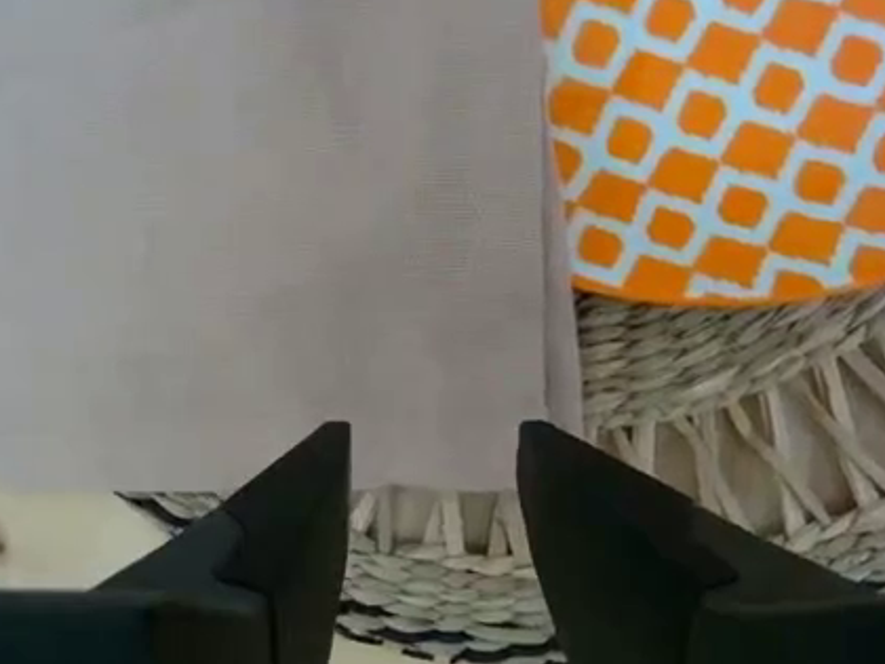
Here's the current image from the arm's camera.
| TCP correction for the cloth located at 146,216 (m) | 0.07 to the left, then 0.02 up |
| forward reach from the gripper tips to the cloth located at 146,216 (m) | 0.09 |
